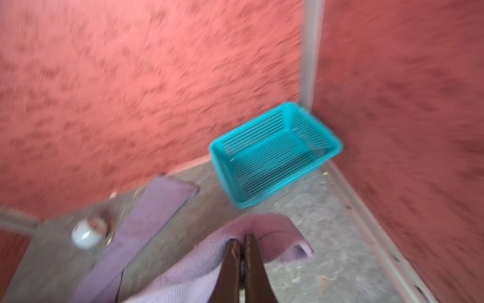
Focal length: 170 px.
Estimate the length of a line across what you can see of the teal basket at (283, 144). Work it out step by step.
Actual size ≈ 36.0 cm
Opposite edges: (220, 180), (319, 121)
Apparent size = √((319 − 220)² + (180 − 121)²) = 115 px
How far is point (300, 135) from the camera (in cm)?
64.2
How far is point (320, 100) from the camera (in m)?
0.569
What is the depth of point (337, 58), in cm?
42.9
